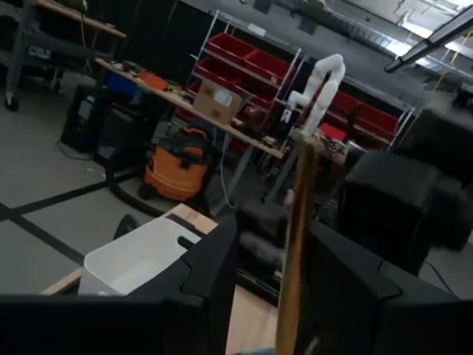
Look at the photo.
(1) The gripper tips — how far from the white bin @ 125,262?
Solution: About 41.8 centimeters
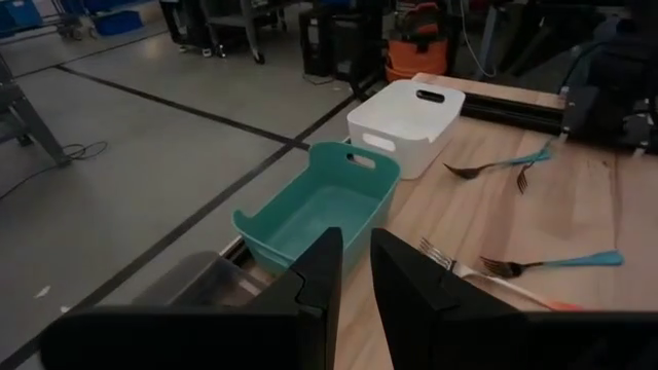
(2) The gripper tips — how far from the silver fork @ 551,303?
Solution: About 35.0 centimeters
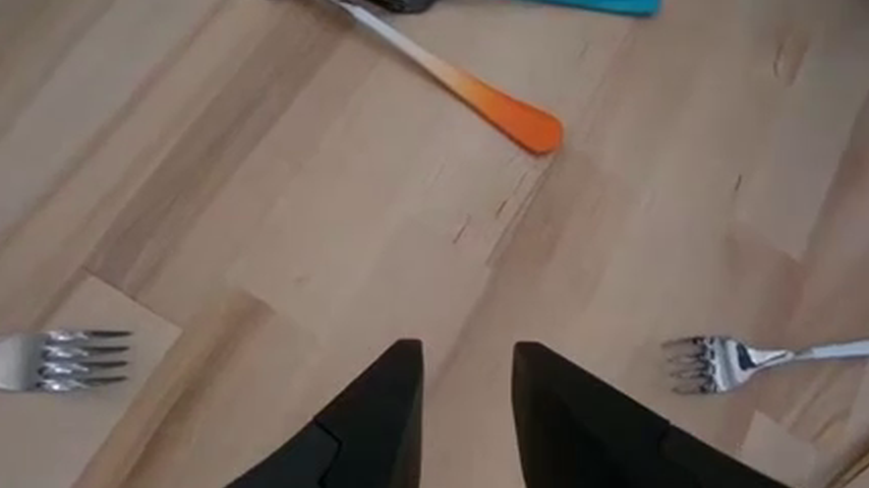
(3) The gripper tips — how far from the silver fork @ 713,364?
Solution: About 22.7 centimeters
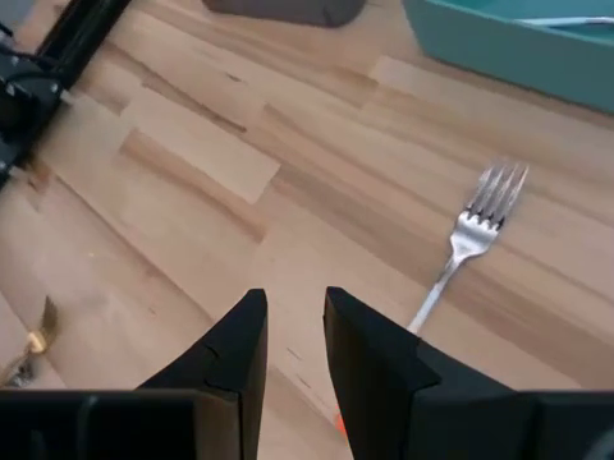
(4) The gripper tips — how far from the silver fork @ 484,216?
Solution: About 21.1 centimeters
